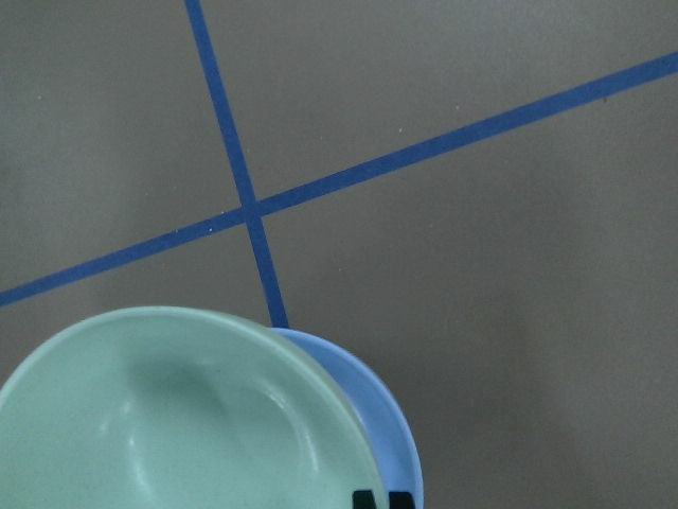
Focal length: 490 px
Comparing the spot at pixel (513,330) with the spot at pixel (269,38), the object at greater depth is the spot at pixel (269,38).
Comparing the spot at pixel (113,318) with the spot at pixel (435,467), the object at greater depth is the spot at pixel (435,467).
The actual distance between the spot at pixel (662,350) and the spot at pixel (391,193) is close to 0.15 m.
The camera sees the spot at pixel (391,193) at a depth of 0.27 m.
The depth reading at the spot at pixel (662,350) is 0.23 m.
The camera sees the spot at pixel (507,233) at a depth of 0.25 m.
